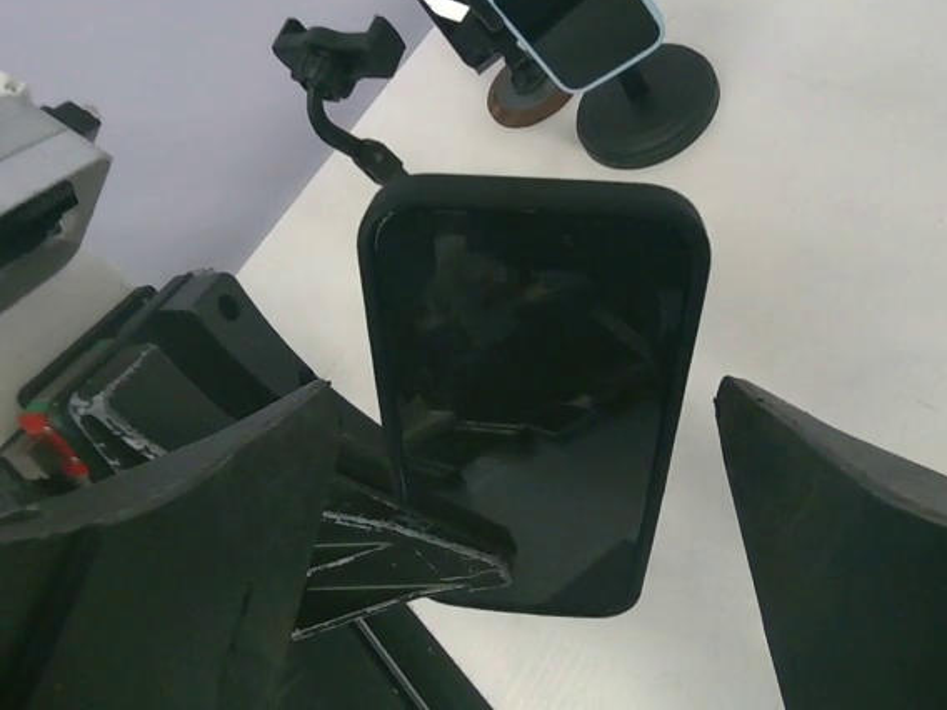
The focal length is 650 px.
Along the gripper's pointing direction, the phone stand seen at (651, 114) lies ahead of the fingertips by 0.342 m.
